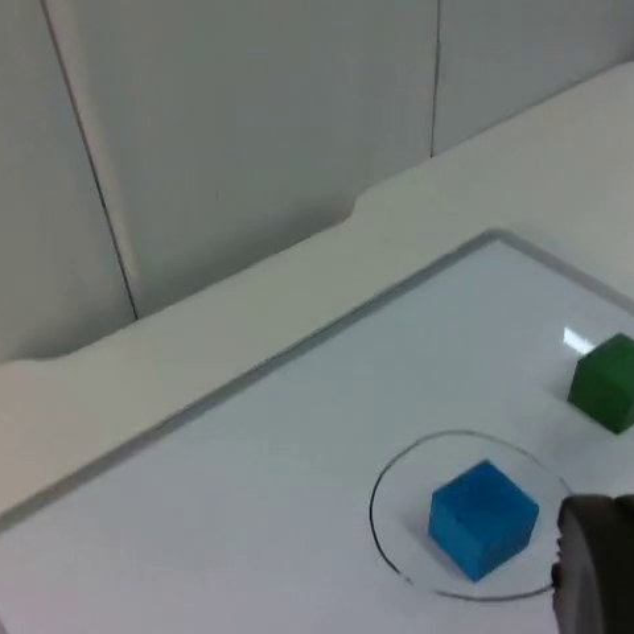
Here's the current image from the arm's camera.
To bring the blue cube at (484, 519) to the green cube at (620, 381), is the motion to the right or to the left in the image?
Right.
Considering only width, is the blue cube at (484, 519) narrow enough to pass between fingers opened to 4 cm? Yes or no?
No.
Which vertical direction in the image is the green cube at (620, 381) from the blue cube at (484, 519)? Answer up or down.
Up.
